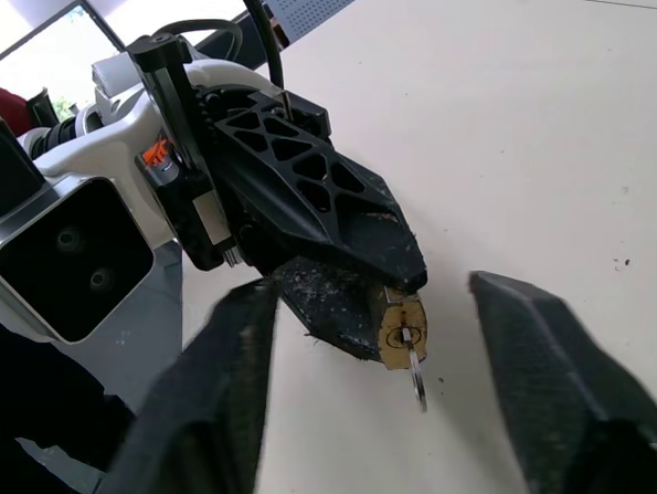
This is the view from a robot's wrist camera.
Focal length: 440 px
depth of the point at (262, 395)
Options: 8.4 cm | 5.8 cm | 4.1 cm
8.4 cm
How far away does the point at (370, 475) sit from the point where this was shot?
Options: 33.9 cm | 17.0 cm | 67.7 cm
17.0 cm
Depth reading at the padlock at (402, 329)?
Options: 4.7 cm | 10.2 cm
10.2 cm
distance from camera to the point at (199, 260)?
Options: 14.5 cm | 8.2 cm
14.5 cm
I'd like the distance from the camera to the point at (197, 129).
Options: 7.6 cm | 12.1 cm
12.1 cm
